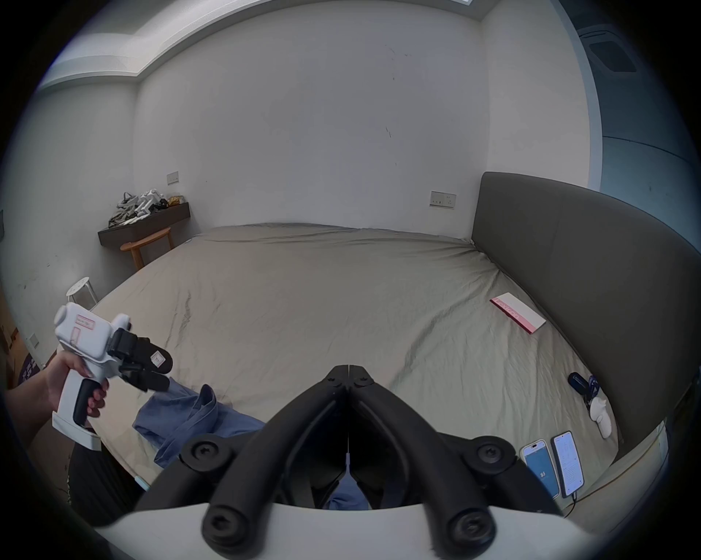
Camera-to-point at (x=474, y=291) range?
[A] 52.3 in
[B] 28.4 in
B
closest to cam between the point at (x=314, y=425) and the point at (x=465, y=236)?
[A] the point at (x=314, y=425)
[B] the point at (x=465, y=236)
A
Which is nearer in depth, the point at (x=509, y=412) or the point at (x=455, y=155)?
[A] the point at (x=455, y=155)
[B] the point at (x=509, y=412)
B
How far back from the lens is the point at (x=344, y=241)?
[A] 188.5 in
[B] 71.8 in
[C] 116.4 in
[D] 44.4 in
D
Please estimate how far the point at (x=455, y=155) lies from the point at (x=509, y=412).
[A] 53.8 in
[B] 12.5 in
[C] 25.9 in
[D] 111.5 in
A
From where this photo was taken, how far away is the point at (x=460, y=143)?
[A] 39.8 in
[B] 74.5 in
A
